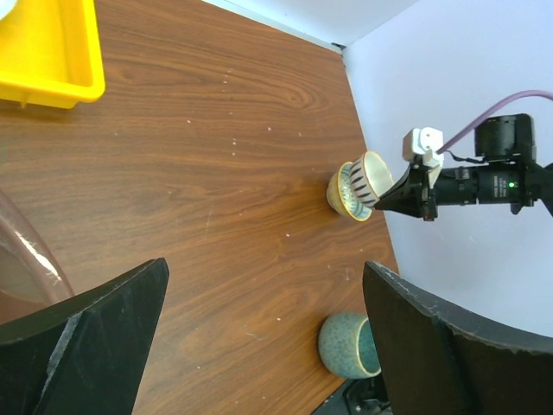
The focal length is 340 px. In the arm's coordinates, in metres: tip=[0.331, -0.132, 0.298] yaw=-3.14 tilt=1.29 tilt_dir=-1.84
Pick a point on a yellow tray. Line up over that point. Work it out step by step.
Yellow tray: pixel (50, 56)
Where the gripper would land: (81, 300)
Gap right in the picture ≈ -0.080 m
Gap up in the picture ≈ 0.257 m
Picture right, in the arm's axes = (cos(yaw), sin(yaw)) = (cos(-3.14), sin(-3.14)) = (-1.000, -0.002)
Picture up, in the arm's axes = (-sin(yaw), cos(yaw)) = (0.002, -1.000)
Move = gap right * picture right + gap up * picture up = -0.080 * (-1.000, -0.002) + 0.257 * (0.002, -1.000) = (0.081, -0.257) m
Goal = tip + move = (0.331, -0.132) + (0.081, -0.257) = (0.412, -0.389) m
Length of the move = sqrt(0.081^2 + (-0.257)^2) = 0.269 m
Lined up before moving (within 0.02 m)? 0.269 >= 0.02, so no
